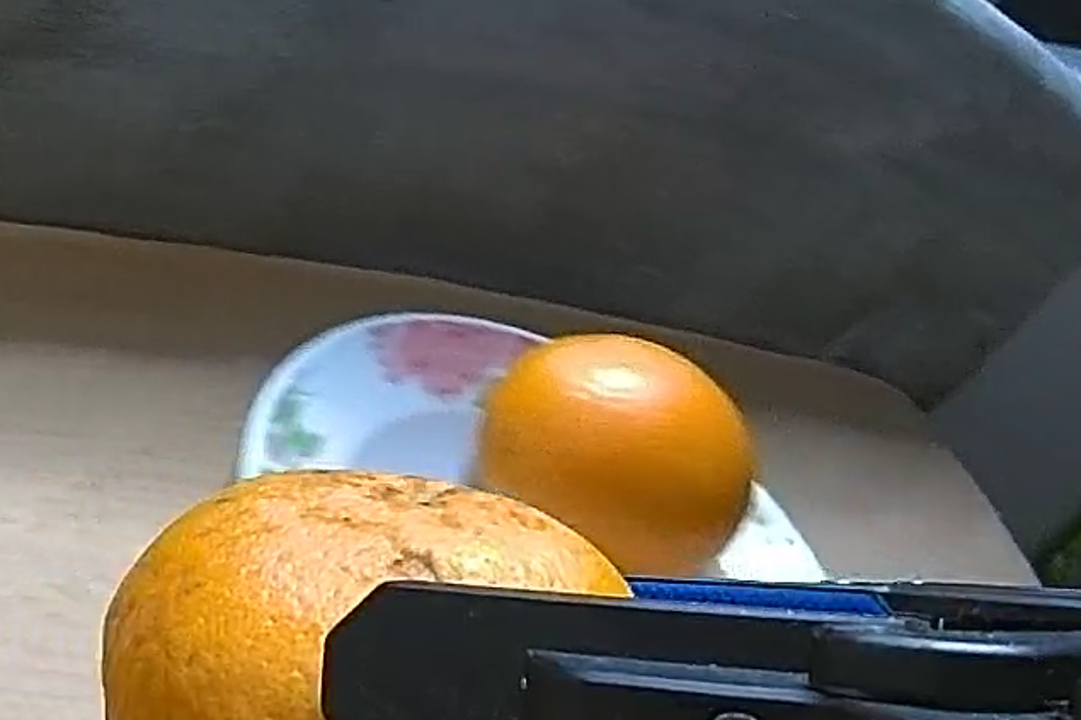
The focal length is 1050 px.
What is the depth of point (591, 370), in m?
0.26
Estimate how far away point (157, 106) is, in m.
0.24
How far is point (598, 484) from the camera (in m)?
0.25
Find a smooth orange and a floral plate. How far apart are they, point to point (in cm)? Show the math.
Smooth orange: at (605, 428), depth ≈ 25.0 cm
Floral plate: at (378, 390), depth ≈ 27.6 cm
Difference in the image plane ≈ 5.6 cm
Depth difference = 27.6 − 25.0 = 2.6 cm
Distance = √(difference in the image plane² + depth difference²) = √(5.6² + 2.6²) = 6.2 cm
